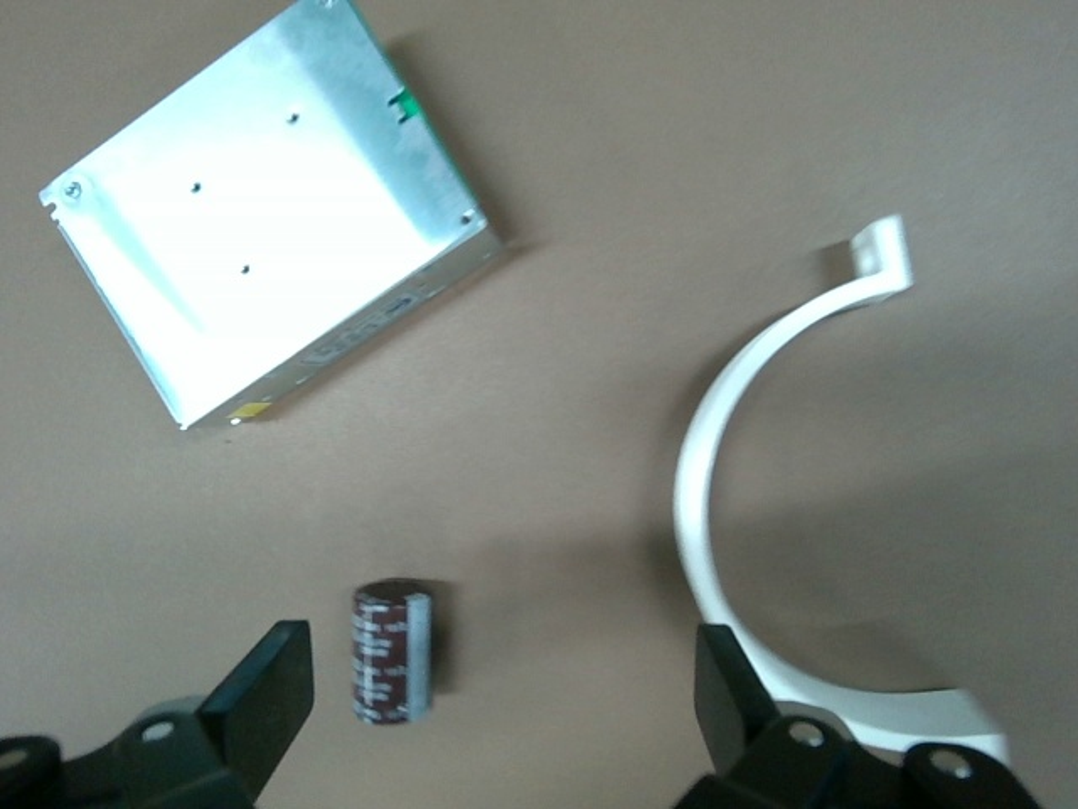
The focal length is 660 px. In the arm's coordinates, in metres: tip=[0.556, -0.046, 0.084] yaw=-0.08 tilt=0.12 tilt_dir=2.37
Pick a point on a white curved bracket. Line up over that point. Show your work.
White curved bracket: at (885, 720)
Where the gripper would land: (541, 567)
Gap right in the picture ≈ 0.122 m
Gap up in the picture ≈ -0.049 m
Picture right, in the arm's axes = (cos(yaw), sin(yaw)) = (cos(-0.08), sin(-0.08)) = (0.997, -0.080)
Picture up, in the arm's axes = (-sin(yaw), cos(yaw)) = (0.080, 0.997)
Move = gap right * picture right + gap up * picture up = 0.122 * (0.997, -0.080) + (-0.049) * (0.080, 0.997) = (0.118, -0.059) m
Target = tip + move = (0.556, -0.046) + (0.118, -0.059) = (0.674, -0.105) m
Length of the move = sqrt(0.118^2 + (-0.059)^2) = 0.132 m
Lined up to begin with (within 0.02 m)? 0.132 >= 0.02, so no
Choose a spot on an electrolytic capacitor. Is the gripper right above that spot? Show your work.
Electrolytic capacitor: at (391, 610)
Where the gripper would land: (541, 567)
Gap right in the picture ≈ -0.051 m
Gap up in the picture ≈ -0.009 m
Picture right, in the arm's axes = (cos(yaw), sin(yaw)) = (cos(-0.08), sin(-0.08)) = (0.997, -0.080)
Picture up, in the arm's axes = (-sin(yaw), cos(yaw)) = (0.080, 0.997)
Move = gap right * picture right + gap up * picture up = -0.051 * (0.997, -0.080) + (-0.009) * (0.080, 0.997) = (-0.052, -0.005) m
Target = tip + move = (0.556, -0.046) + (-0.052, -0.005) = (0.504, -0.051) m
Length of the move = sqrt((-0.052)^2 + (-0.005)^2) = 0.052 m
Lined up (within 0.02 m)? 0.052 >= 0.02, so no
